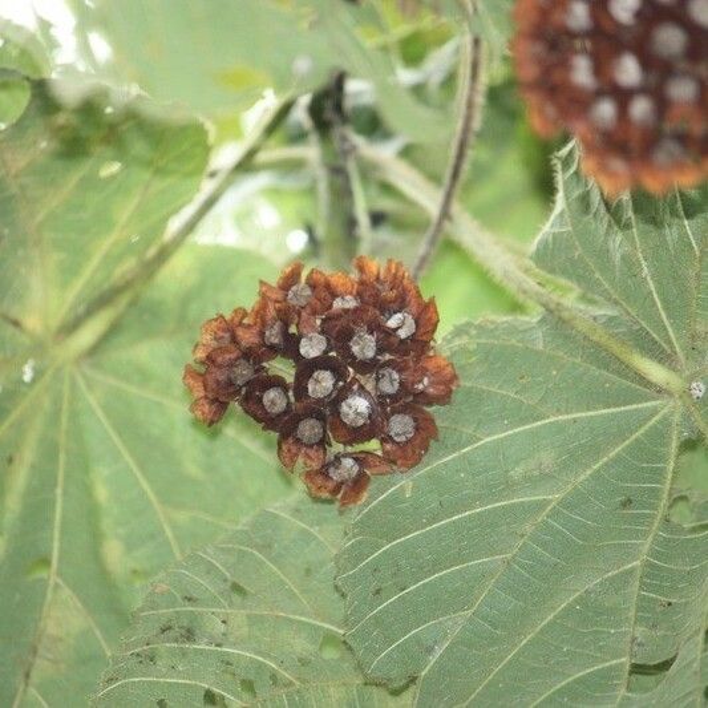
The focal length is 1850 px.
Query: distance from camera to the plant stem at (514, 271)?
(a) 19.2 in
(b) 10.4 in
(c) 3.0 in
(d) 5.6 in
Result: a
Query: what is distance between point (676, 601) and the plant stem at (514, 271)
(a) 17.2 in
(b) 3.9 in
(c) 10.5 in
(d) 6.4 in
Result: b
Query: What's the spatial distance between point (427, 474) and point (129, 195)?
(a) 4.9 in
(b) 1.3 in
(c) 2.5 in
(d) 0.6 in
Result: a
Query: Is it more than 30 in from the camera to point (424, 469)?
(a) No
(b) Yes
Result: a
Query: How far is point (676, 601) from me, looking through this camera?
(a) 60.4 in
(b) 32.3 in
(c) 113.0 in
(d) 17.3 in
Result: d
